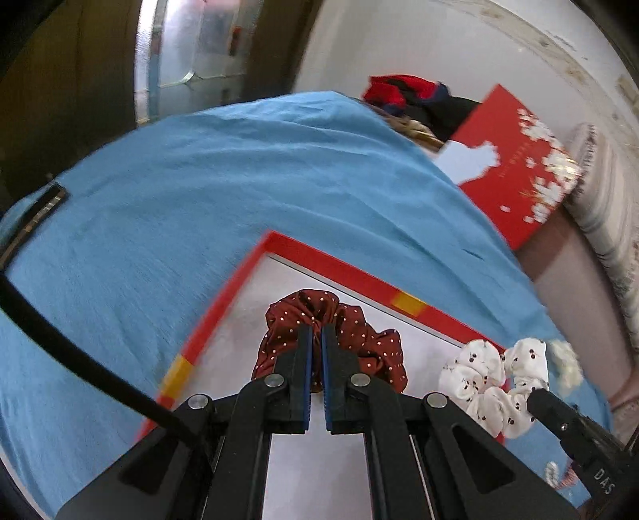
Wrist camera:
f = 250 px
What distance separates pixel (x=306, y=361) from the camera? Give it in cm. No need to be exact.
About 9 cm.

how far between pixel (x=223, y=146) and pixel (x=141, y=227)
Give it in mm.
About 149 mm.

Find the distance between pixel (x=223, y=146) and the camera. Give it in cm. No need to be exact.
About 26 cm.

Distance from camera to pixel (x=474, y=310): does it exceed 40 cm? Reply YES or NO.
NO.

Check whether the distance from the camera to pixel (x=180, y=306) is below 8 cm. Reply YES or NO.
NO.

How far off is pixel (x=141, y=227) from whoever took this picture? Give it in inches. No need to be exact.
About 7 in.

